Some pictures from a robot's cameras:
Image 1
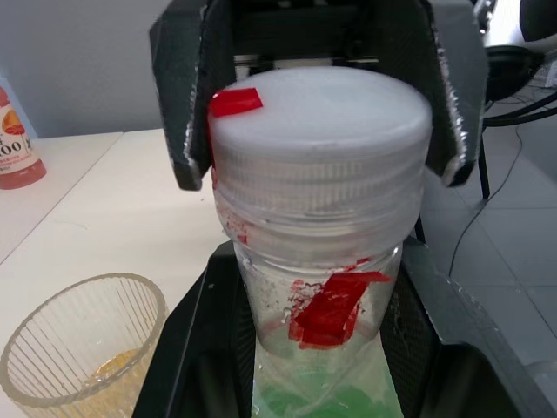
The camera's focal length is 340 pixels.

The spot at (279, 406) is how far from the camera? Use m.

0.086 m

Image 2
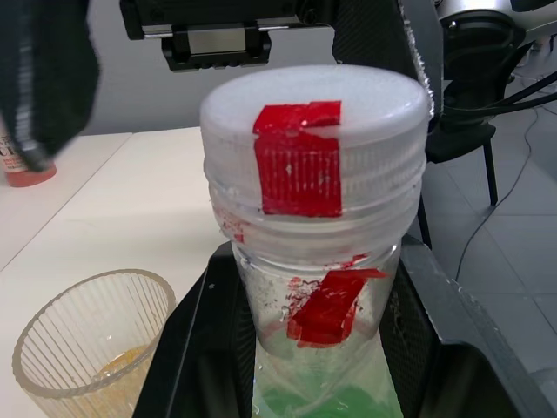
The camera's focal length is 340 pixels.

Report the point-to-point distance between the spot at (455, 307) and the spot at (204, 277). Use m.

0.047 m

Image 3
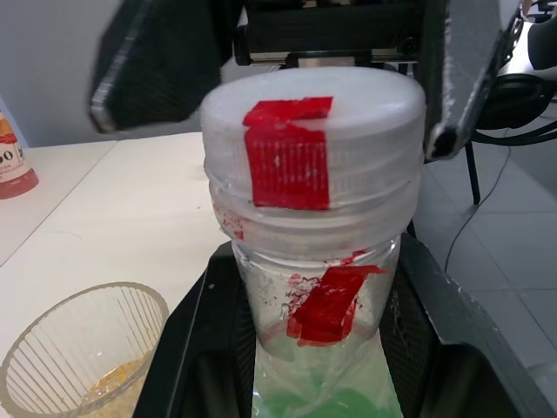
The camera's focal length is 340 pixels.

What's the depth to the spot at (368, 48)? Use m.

0.096 m

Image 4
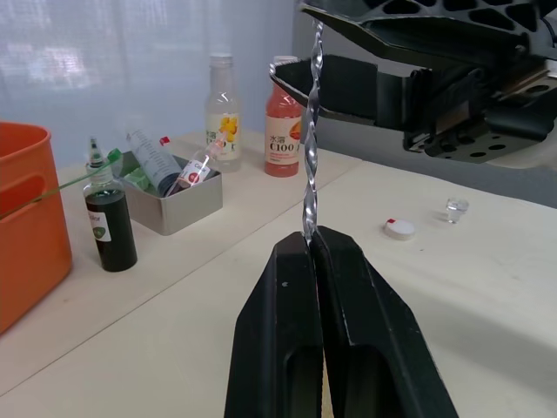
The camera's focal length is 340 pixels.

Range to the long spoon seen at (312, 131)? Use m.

0.111 m

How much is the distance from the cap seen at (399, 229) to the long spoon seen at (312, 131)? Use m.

0.376 m

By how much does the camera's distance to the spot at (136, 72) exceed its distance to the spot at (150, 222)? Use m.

0.324 m

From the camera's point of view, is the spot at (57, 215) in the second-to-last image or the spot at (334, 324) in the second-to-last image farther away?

the spot at (57, 215) in the second-to-last image

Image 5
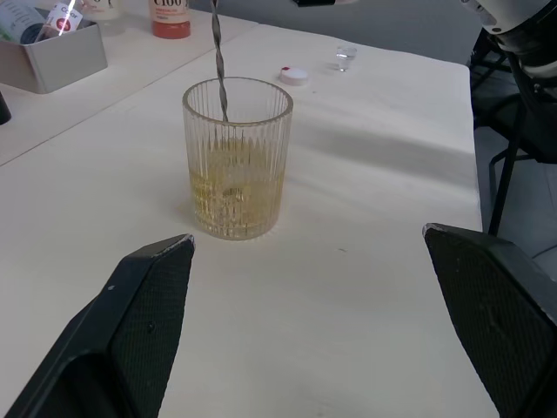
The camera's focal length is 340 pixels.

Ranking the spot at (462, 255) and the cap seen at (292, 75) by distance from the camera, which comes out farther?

the cap seen at (292, 75)

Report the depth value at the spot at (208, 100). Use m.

0.235 m

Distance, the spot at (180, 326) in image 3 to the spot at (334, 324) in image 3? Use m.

0.027 m

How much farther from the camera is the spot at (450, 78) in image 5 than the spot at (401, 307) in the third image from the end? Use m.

0.469 m

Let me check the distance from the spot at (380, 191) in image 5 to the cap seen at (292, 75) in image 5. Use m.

0.235 m

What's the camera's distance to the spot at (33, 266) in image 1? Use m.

0.337 m

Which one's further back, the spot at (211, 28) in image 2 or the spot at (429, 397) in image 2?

the spot at (211, 28) in image 2

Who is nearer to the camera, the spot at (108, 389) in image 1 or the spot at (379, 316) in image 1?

the spot at (379, 316) in image 1

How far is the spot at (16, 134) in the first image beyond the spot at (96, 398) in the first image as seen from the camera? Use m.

0.324 m

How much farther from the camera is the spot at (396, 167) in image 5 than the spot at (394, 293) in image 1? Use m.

0.273 m

